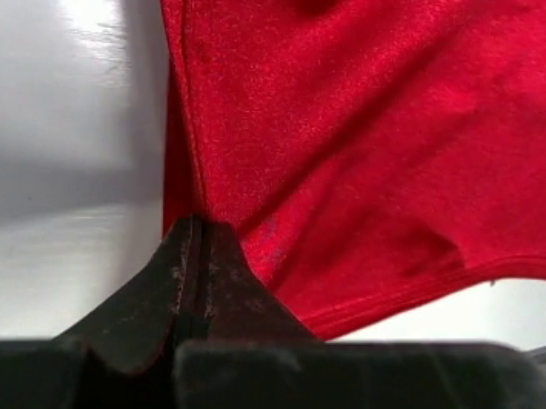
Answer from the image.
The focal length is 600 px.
Prompt: What's the depth of the surface at x=209, y=93 in this frame? (Unit: centimeters) Return JSON.
Response: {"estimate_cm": 14.4}

Prompt: Depth-wise, the surface at x=537, y=148 or the surface at x=476, y=113: which comes first? Return JSON.
Response: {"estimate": "surface at x=476, y=113"}

Prompt: the depth at the surface at x=148, y=192? (Unit: centimeters) Return JSON.
Response: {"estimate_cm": 15.6}

Prompt: How far does the camera sit from the surface at x=329, y=192? (Unit: centimeters) Return JSON.
Response: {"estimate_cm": 19.1}

Prompt: What is the depth value of the surface at x=213, y=257? (Unit: centimeters) Return JSON.
Response: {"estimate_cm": 11.4}

Prompt: I'd like the distance from the camera to the surface at x=245, y=280. (Unit: centimeters) Return JSON.
Response: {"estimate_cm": 10.2}

Prompt: What is the Euclidean distance between the surface at x=476, y=113 and the surface at x=245, y=280? (Unit: centimeters) Return JSON.
Response: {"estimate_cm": 13.3}

